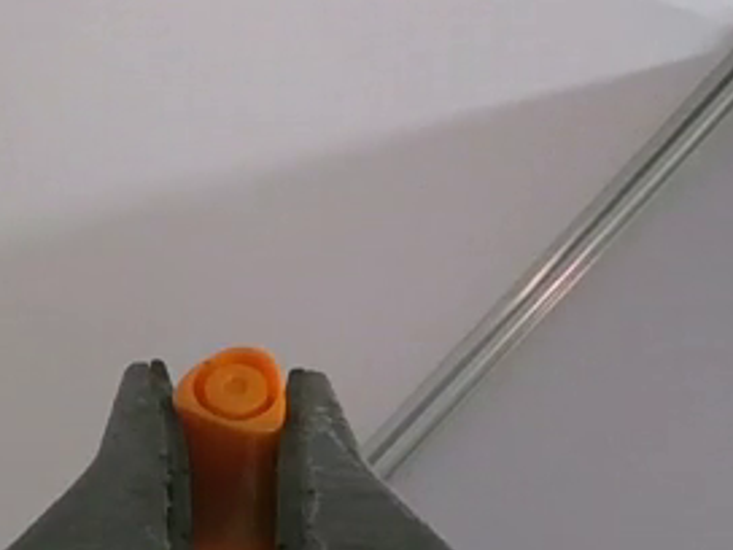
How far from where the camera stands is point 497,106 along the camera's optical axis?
870 millimetres

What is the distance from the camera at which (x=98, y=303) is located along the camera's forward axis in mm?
702

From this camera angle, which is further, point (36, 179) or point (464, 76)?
point (464, 76)

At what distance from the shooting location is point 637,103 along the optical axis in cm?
99.4

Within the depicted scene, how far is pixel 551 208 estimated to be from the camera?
99.0 centimetres

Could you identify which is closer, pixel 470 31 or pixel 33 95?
pixel 33 95

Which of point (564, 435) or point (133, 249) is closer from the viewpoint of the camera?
point (133, 249)

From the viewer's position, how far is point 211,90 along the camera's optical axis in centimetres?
67.6

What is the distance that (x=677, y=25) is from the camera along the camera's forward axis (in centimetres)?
97.4

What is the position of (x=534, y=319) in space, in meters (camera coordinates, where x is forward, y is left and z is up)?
(1.024, -0.143, -0.038)

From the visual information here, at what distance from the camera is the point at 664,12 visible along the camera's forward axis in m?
0.95

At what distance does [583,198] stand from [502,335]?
137 millimetres

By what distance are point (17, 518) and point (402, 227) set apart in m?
0.34

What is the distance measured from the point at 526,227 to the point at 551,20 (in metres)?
0.19

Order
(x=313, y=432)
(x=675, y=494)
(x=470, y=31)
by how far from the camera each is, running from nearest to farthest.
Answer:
1. (x=313, y=432)
2. (x=470, y=31)
3. (x=675, y=494)

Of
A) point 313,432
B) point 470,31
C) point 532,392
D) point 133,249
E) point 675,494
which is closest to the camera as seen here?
point 313,432

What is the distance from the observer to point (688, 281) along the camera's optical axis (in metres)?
1.00

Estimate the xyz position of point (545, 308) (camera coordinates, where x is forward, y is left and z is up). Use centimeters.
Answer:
(102.4, -15.2, -2.9)

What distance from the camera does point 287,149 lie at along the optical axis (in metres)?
0.75

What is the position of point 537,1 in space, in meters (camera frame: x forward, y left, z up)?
(0.836, -0.120, 0.195)

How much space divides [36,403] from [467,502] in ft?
1.33

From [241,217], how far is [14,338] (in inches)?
6.54

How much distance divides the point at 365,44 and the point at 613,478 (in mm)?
417
